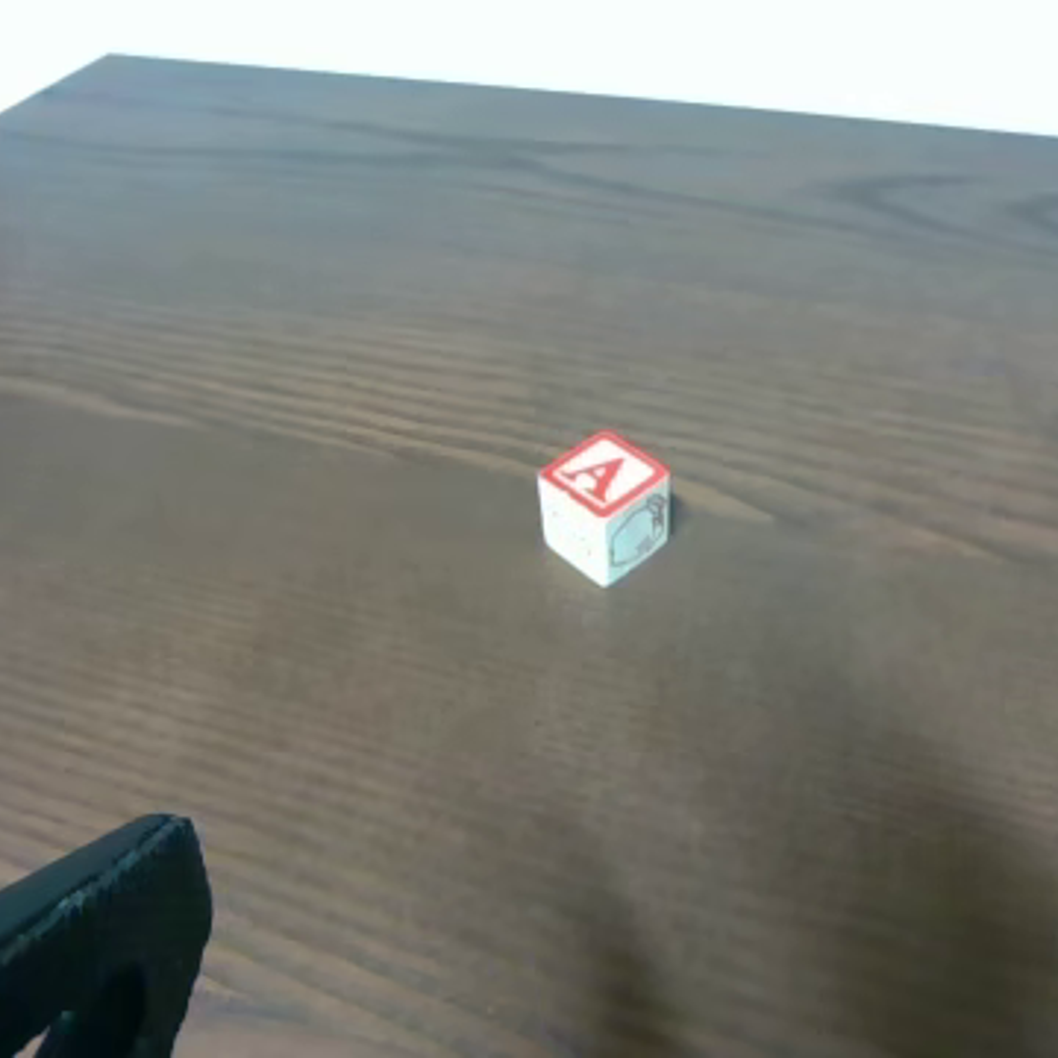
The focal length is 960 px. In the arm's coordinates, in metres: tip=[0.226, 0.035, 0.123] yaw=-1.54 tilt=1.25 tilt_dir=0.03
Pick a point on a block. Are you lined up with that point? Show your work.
Block: pixel (606, 480)
Spot straight below the gripper: below the picture
Gap right in the picture ≈ -0.009 m
Gap up in the picture ≈ 0.172 m
Picture right, in the arm's axes = (cos(yaw), sin(yaw)) = (cos(-1.54), sin(-1.54)) = (0.031, -1.000)
Picture up, in the arm's axes = (-sin(yaw), cos(yaw)) = (1.000, 0.031)
Move = gap right × picture right + gap up × picture up = -0.009 × (0.031, -1.000) + 0.172 × (1.000, 0.031) = (0.172, 0.014) m
Target = tip + move = (0.226, 0.035) + (0.172, 0.014) = (0.398, 0.049) m
Length of the move = √(0.172² + 0.014²) = 0.173 m
Lined up (within 0.02 m)? 0.173 ≥ 0.02, so no
